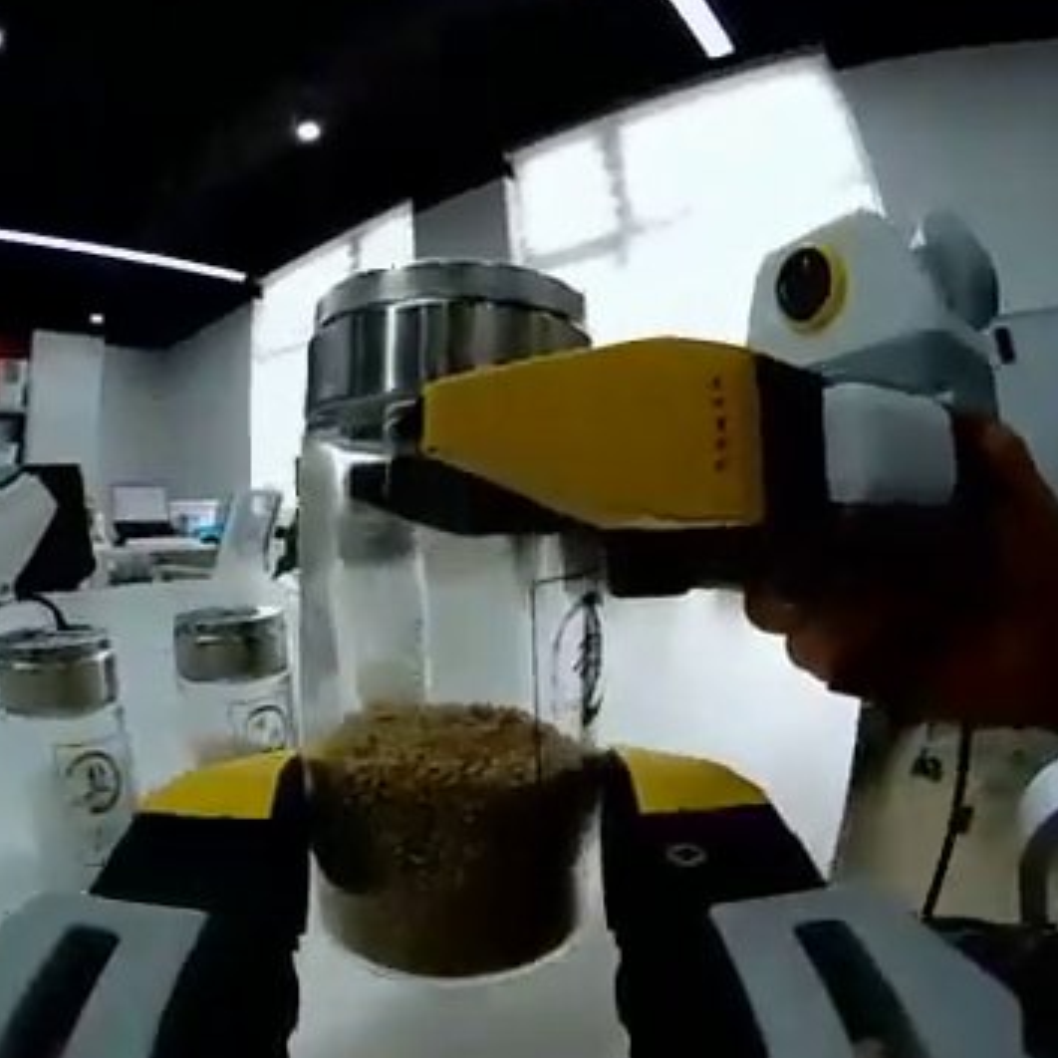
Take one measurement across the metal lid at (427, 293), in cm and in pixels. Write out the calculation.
Actual size ~ 4.1 cm
Opposite edges: (326, 294), (574, 292)
Apparent size = sqrt((574 - 326)**2 + (294 - 292)**2) = 248 px
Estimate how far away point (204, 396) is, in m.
4.728
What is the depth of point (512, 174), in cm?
291.6
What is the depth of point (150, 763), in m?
0.275
